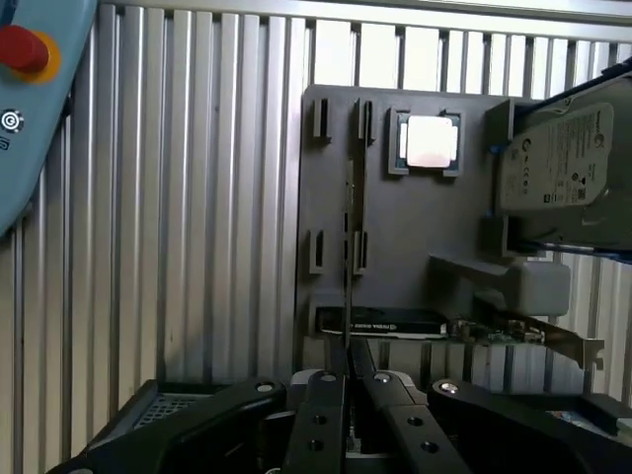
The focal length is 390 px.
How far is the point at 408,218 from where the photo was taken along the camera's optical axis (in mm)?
342

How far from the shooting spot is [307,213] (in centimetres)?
33.8

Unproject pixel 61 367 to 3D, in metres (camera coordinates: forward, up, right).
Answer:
(0.333, -0.109, -0.219)

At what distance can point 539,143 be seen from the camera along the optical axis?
28.3 cm

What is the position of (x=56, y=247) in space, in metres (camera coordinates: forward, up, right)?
(0.328, -0.005, -0.220)

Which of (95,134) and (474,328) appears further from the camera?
(95,134)

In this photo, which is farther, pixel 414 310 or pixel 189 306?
pixel 189 306

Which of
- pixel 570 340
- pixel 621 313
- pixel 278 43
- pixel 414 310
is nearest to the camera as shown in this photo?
pixel 570 340

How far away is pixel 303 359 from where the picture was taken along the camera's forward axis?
35.0 centimetres

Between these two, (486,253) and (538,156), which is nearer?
(538,156)

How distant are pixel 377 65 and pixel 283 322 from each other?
24.2cm

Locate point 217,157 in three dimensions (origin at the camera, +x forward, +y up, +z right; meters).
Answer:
(0.338, 0.073, -0.085)

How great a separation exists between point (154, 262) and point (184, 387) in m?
0.112

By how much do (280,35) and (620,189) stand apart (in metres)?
0.278

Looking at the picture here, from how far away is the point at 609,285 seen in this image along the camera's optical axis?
14.41 inches

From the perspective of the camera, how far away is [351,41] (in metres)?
0.343

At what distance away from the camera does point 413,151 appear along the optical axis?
12.82 inches

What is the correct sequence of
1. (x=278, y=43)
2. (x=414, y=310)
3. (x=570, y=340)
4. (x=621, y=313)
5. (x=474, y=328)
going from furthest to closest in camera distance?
(x=621, y=313) > (x=278, y=43) > (x=414, y=310) > (x=474, y=328) > (x=570, y=340)

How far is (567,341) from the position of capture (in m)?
0.247

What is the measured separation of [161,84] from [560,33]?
361 millimetres

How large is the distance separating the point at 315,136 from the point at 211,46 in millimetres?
124

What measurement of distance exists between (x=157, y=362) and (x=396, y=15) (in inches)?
14.63

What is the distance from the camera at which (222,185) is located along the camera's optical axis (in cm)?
33.7
